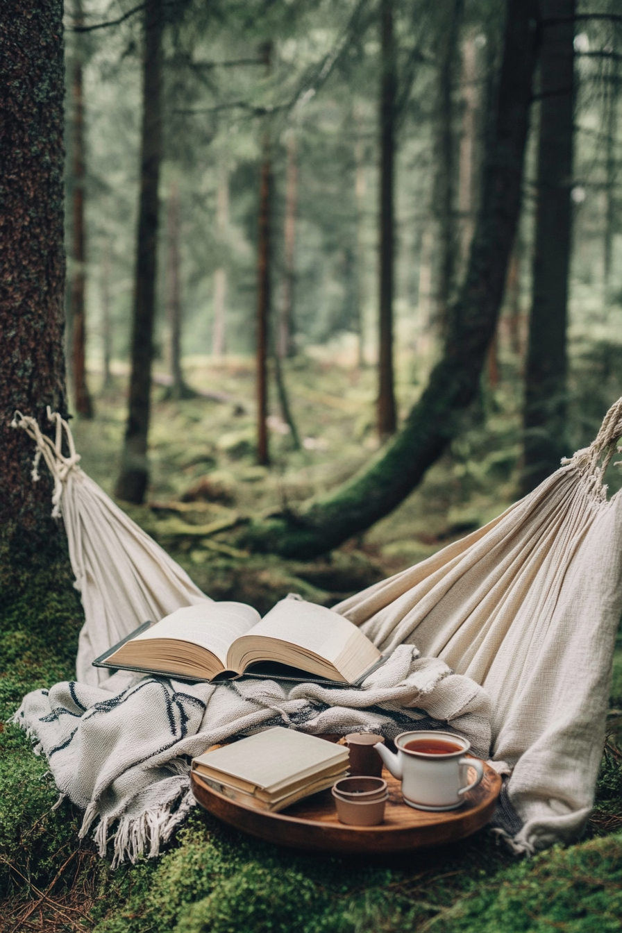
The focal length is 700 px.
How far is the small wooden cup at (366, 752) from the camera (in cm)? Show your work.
Edges: (364, 732), (364, 775)
True span: about 10.8 cm
Span in the image = 775 - 732 = 43 px
Depth = focal length * true span / span in the image = 700 * 10.8 / 43 = 175.8 cm
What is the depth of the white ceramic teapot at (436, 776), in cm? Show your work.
Edges: (383, 762), (483, 763)
True span: about 23.2 cm
Span in the image = sqrt((483 - 383)^2 + (763 - 762)^2) = 100 px
Depth = focal length * true span / span in the image = 700 * 23.2 / 100 = 162.4 cm
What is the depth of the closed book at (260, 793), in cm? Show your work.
Edges: (196, 774), (349, 766)
True span: about 37.4 cm
Span in the image = sqrt((349 - 196)^2 + (774 - 766)^2) = 153 px
Depth = focal length * true span / span in the image = 700 * 37.4 / 153 = 171.1 cm
